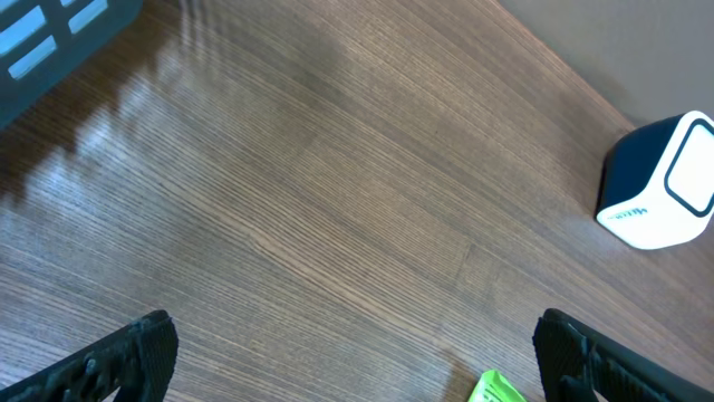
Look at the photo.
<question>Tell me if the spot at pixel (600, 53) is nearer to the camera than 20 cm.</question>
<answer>No.</answer>
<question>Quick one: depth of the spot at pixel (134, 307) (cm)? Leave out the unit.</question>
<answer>21.0</answer>
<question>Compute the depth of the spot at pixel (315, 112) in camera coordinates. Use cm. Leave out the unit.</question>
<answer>28.9</answer>
